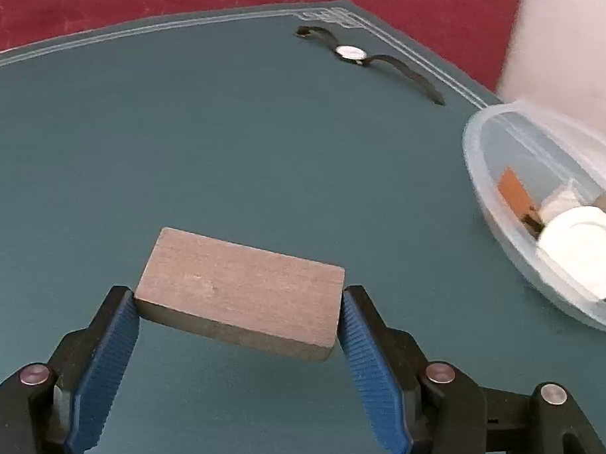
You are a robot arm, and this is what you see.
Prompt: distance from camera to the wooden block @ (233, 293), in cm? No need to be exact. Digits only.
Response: 11

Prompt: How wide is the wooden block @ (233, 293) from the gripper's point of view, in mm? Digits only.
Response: 29

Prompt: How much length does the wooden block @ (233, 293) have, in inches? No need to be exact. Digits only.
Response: 2

